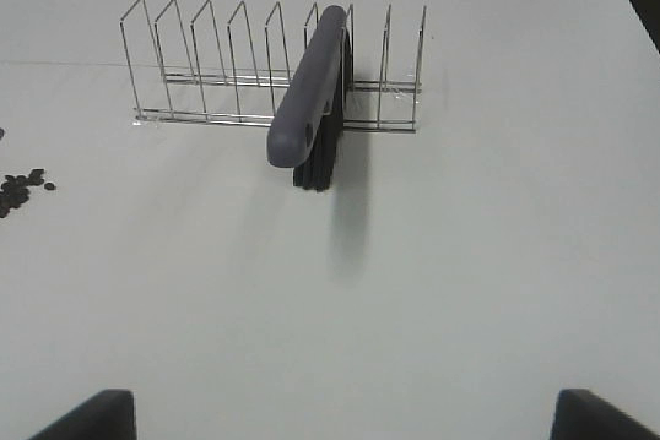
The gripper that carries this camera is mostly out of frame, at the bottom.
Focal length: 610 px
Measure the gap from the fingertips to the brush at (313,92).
0.380 m
